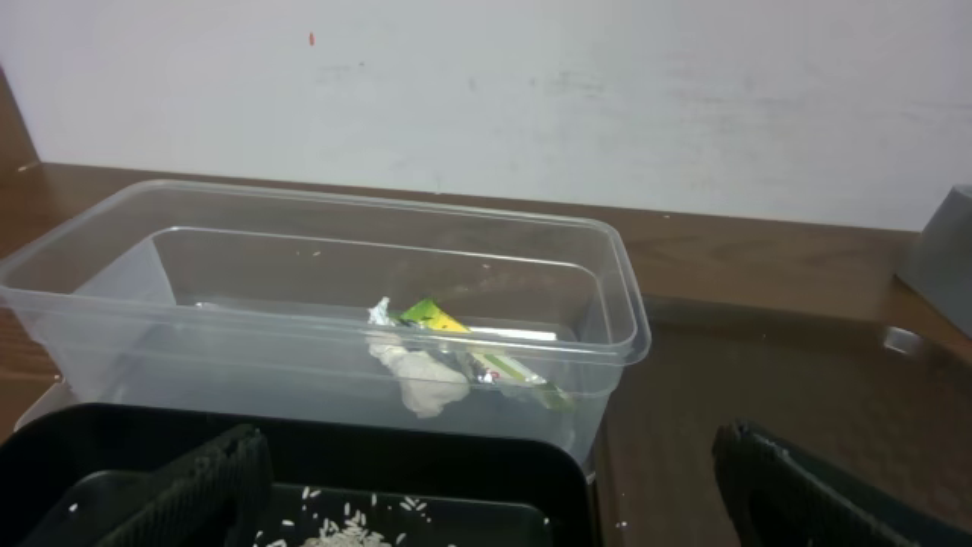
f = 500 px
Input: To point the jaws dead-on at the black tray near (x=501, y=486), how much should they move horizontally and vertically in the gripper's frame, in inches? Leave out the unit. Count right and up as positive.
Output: (0.3, -5.6)
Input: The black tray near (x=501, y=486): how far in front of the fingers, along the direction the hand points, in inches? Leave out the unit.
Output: 4.4
